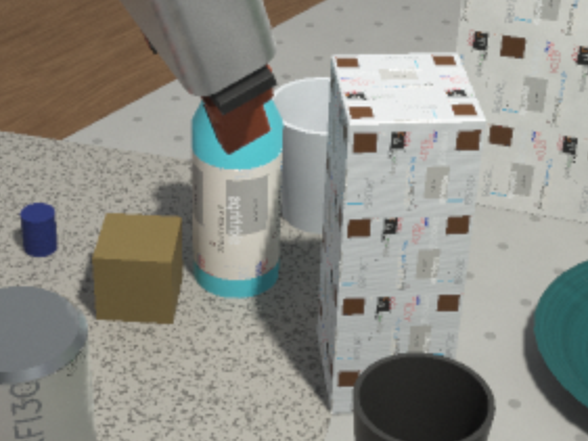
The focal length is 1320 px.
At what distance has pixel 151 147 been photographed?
99.7cm

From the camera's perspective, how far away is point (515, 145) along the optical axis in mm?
911

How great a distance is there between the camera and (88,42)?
103.10 inches

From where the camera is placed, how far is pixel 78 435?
666 millimetres

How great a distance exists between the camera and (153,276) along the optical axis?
0.81 meters

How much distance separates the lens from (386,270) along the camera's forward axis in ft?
2.32

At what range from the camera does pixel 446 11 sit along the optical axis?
120.4cm

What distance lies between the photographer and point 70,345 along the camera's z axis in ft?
2.10

